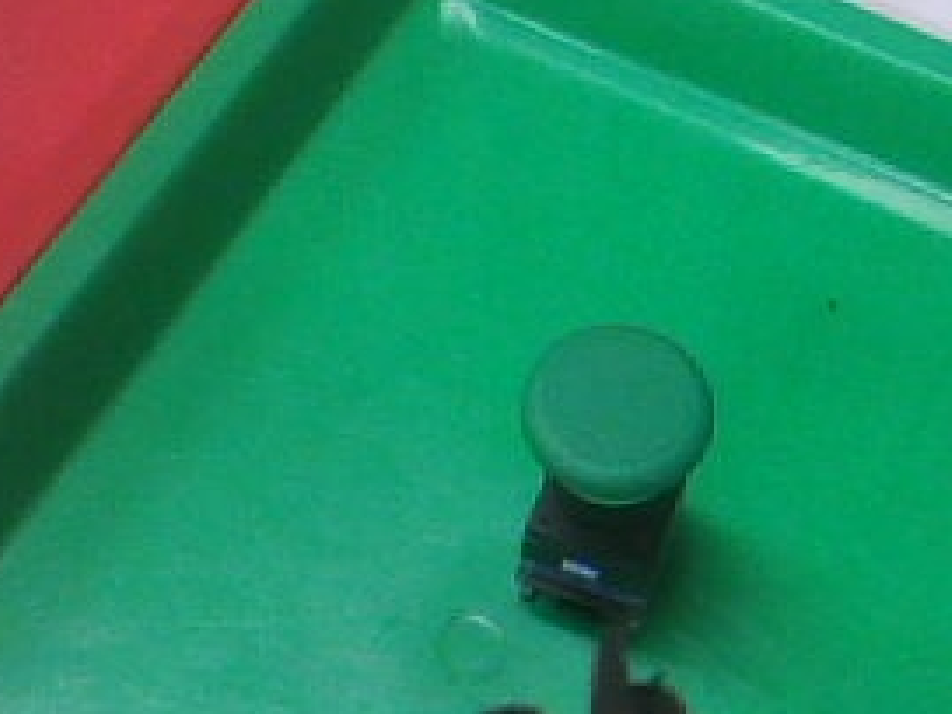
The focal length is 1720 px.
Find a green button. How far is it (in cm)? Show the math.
Position in the image: (614, 397)
Endpoints: (523, 414), (712, 414)
Span in pixels = 712 - 523 = 189 px
Real span ≈ 3.7 cm
Distance = focal length · real span / span in pixels = 1720 · 3.7 / 189 = 33.7 cm
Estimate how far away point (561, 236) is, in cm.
44.3
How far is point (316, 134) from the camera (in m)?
0.455
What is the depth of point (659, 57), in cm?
46.9
